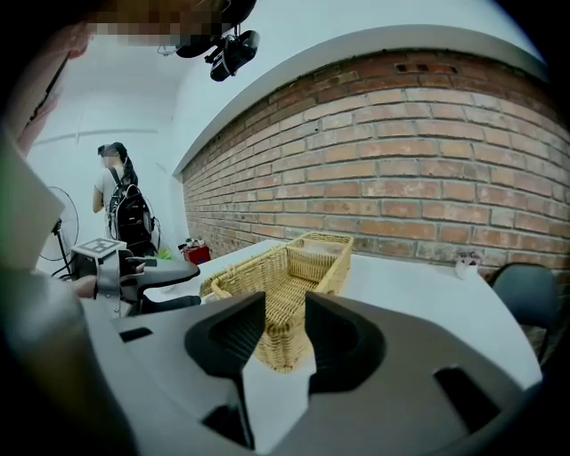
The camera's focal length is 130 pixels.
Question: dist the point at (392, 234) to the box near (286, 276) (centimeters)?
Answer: approx 32.4cm

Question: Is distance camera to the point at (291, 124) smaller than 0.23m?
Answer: no

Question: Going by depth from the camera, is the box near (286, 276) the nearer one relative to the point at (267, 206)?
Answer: yes

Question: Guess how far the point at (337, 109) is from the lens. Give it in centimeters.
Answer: Looks like 34.8cm.

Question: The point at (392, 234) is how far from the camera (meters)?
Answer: Somewhere near 0.332m.

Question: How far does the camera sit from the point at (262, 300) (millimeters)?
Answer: I'd estimate 102mm.

